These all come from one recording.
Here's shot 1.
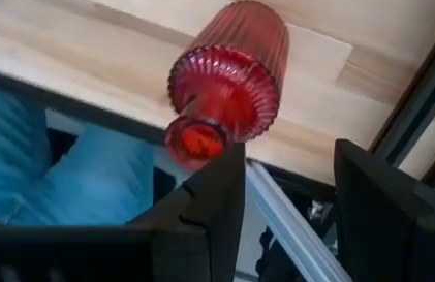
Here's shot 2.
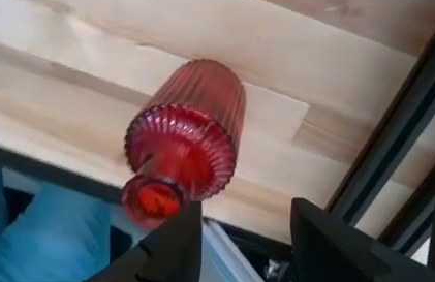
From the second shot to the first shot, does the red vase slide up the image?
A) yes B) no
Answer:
A)
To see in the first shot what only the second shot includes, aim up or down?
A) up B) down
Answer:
A)
